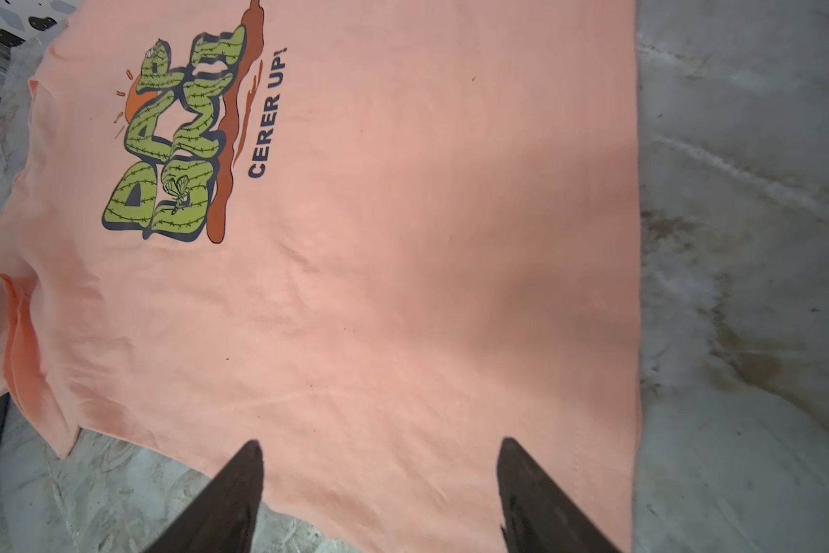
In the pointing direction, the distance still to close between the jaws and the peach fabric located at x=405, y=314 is 4 in.
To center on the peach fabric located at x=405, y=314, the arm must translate right.
